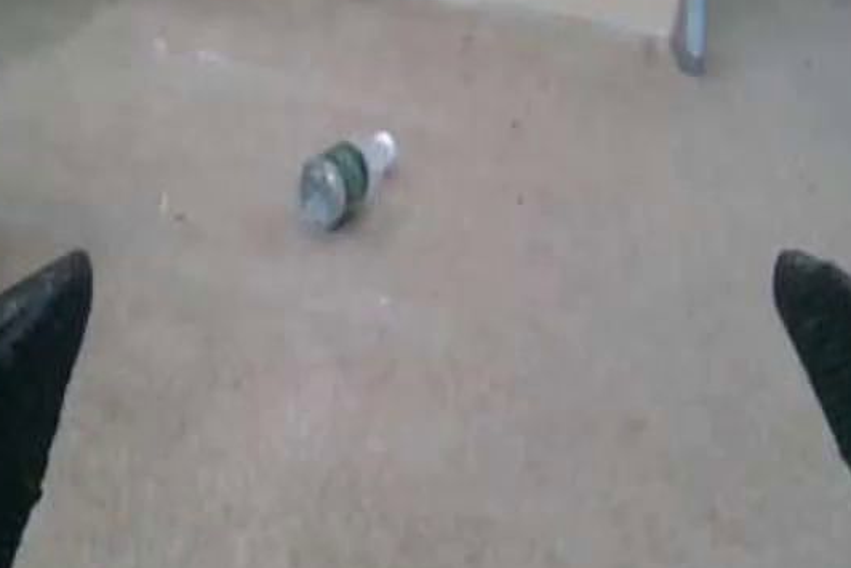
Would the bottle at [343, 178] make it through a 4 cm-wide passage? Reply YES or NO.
NO
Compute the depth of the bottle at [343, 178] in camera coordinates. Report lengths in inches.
roughly 33.3 in
